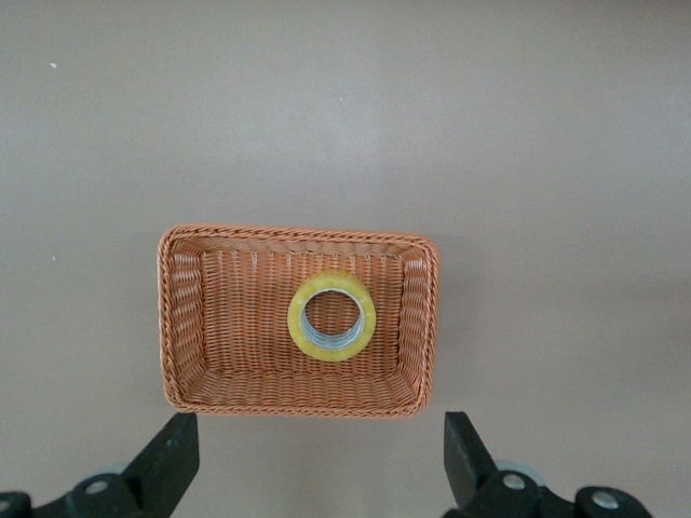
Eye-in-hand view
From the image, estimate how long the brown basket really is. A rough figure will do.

343 mm.

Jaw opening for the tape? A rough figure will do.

109 mm.

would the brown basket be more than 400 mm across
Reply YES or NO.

NO.

